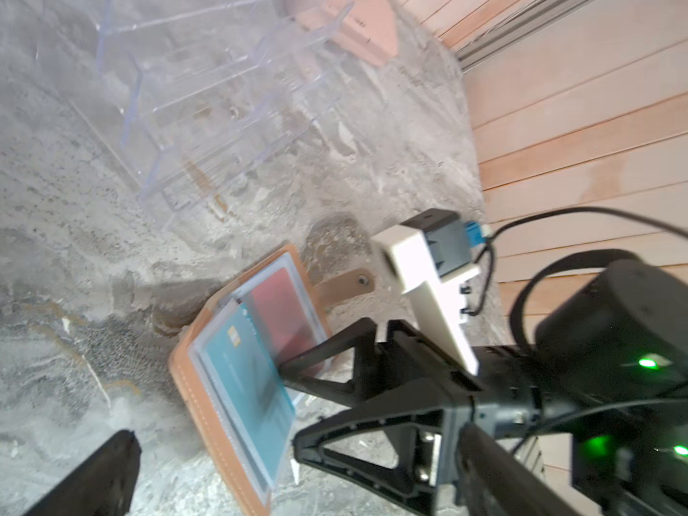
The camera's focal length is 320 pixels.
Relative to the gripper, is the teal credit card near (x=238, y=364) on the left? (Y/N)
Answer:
Y
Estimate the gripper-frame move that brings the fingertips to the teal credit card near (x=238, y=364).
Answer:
left by 3.5 cm / down by 5.5 cm / forward by 8.5 cm
